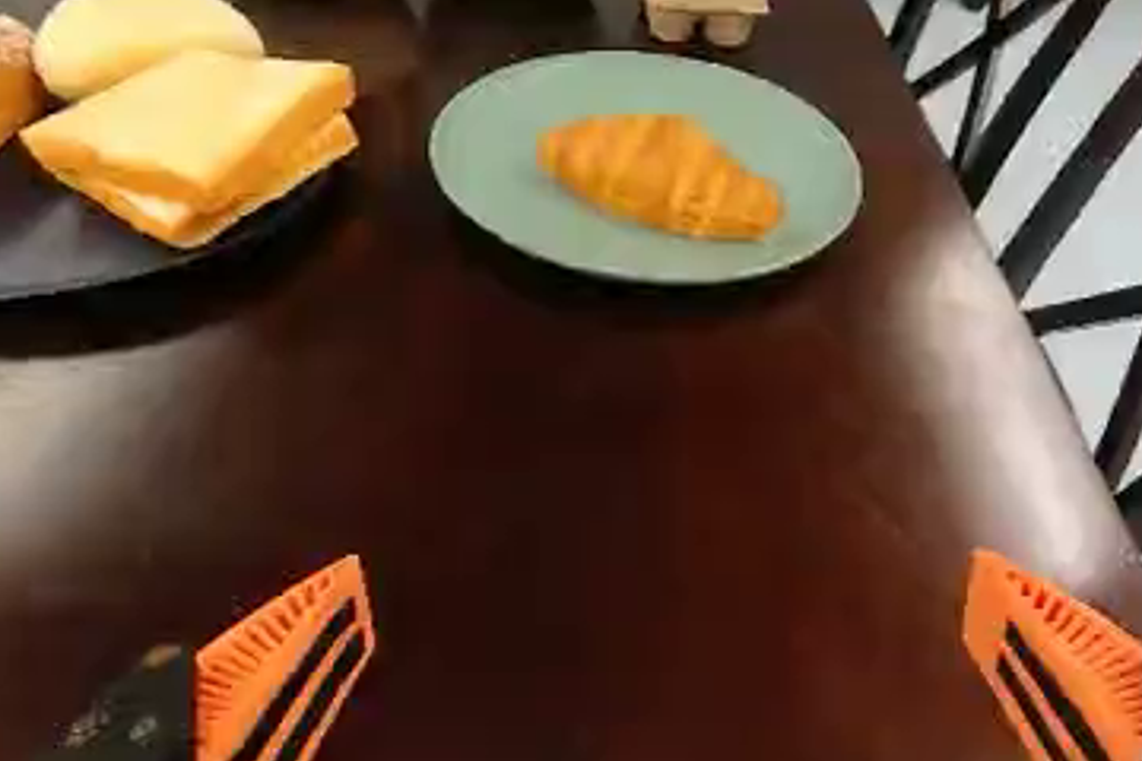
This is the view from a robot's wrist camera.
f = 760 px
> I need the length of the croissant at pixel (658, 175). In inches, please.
That's around 5.4 inches.
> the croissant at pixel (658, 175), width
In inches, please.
2.6 inches or so.
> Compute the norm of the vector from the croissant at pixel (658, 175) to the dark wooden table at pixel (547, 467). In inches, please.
7.1 inches or so.
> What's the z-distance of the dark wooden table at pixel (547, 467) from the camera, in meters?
Maybe 0.304 meters.
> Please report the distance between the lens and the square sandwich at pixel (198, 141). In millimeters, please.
Somewhere near 351 millimeters.
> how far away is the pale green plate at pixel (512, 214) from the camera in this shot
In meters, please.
It's roughly 0.404 meters from the lens.
